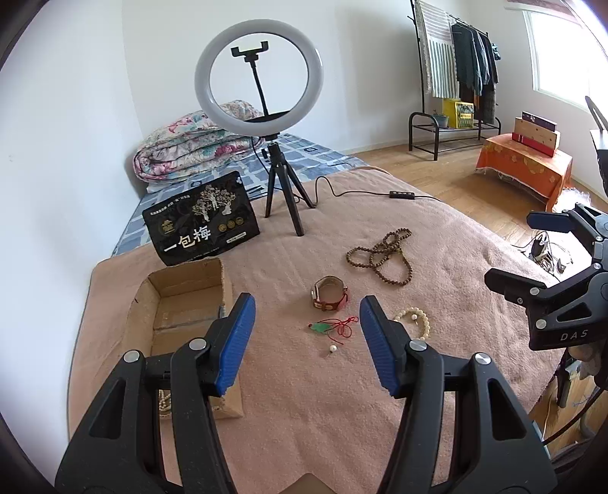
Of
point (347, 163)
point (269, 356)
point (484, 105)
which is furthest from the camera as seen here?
point (484, 105)

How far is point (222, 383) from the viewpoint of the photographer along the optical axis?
62 mm

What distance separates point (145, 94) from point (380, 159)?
1.865 m

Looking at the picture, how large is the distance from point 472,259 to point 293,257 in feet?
1.156

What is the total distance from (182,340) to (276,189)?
55.9cm

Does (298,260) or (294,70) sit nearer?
(298,260)

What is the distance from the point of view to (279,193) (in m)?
0.696

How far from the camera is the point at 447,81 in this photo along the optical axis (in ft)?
4.693

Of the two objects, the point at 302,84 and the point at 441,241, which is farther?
the point at 302,84

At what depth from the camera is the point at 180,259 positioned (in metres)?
0.454

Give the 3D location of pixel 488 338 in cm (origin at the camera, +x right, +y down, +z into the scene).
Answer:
(25.9, 14.0, 23.4)

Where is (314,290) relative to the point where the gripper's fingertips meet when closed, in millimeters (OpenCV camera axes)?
(13, 41, 215)

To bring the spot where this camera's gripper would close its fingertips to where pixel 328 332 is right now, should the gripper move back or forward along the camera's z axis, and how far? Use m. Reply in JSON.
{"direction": "forward", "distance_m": 0.175}

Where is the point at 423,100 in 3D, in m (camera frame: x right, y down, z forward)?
(0.974, -1.145, 1.504)

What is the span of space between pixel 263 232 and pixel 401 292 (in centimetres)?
33.2

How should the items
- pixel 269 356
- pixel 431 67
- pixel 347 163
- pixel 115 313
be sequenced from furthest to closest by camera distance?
pixel 431 67, pixel 347 163, pixel 115 313, pixel 269 356

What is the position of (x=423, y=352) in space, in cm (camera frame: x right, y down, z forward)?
(4.2, 4.0, 6.8)

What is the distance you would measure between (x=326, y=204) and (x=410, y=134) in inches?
68.29

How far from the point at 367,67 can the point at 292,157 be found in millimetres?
1334

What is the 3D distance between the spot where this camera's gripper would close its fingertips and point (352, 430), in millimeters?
193

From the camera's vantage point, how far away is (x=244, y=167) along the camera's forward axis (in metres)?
1.035

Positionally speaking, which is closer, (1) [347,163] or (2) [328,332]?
(2) [328,332]

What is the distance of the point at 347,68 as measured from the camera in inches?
59.76

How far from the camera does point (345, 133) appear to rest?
1841 mm

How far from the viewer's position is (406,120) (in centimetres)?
196.4

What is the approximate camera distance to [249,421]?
0.211m

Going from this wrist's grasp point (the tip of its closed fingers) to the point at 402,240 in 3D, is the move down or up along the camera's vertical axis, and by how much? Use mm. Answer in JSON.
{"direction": "up", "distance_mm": 34}
